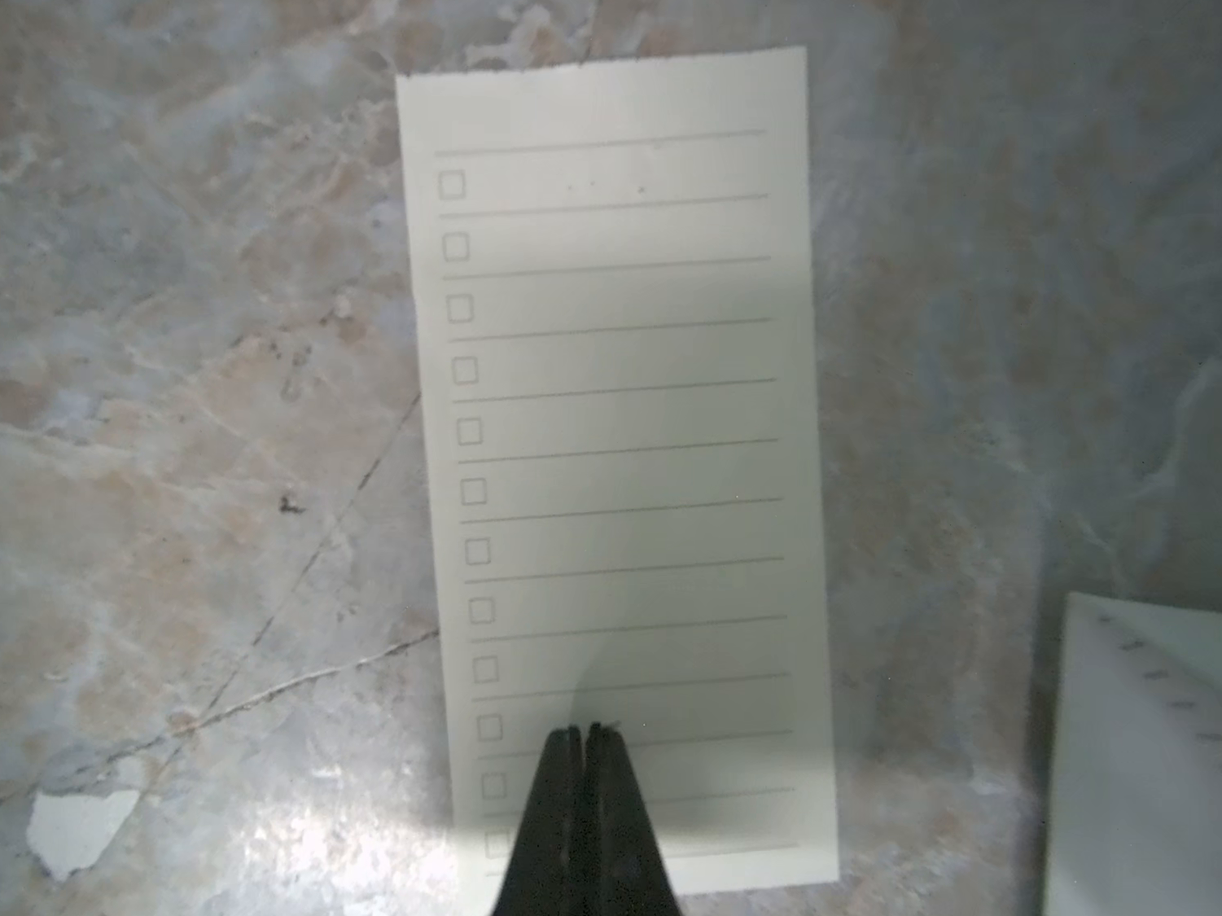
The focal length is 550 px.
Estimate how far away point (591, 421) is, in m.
0.10
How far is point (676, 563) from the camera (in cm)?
9.7
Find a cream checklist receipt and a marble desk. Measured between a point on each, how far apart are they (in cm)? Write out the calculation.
Cream checklist receipt: at (619, 438), depth ~ 9.6 cm
Marble desk: at (118, 387), depth ~ 9.1 cm
Gap across the image ~ 8.4 cm
Depth gap = 9.6 - 9.1 = 0.5 cm
Straight-line distance = sqrt(gap across the image**2 + depth gap**2) = sqrt(8.4**2 + 0.5**2) = 8.4 cm
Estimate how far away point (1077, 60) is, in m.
0.10
